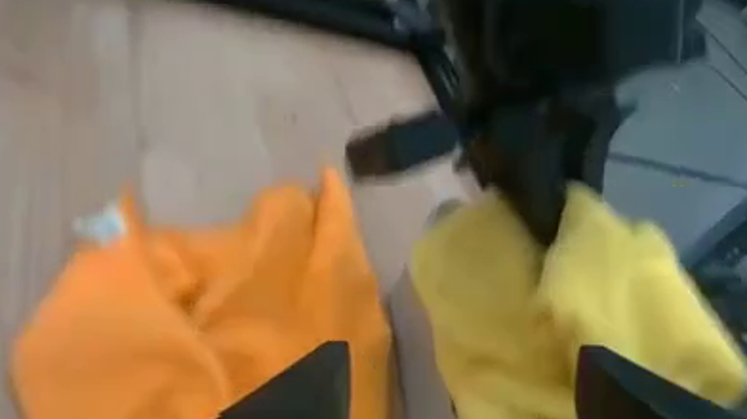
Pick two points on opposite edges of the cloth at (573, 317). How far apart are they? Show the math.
Real size ≈ 12.9 cm
Opposite edges: (447, 385), (677, 263)
Size in the image = √((677 − 447)² + (385 − 263)²) = 260 px
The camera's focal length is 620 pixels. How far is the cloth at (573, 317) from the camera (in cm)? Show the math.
Depth = focal length × real size / size in the image = 620 × 12.9 / 260 = 30.8 cm
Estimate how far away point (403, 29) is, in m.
0.67
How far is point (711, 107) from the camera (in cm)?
380.9
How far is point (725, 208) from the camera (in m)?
2.94
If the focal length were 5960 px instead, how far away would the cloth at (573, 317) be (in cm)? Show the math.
Depth = focal length × real size / size in the image = 5960 × 12.9 / 260 = 295.7 cm
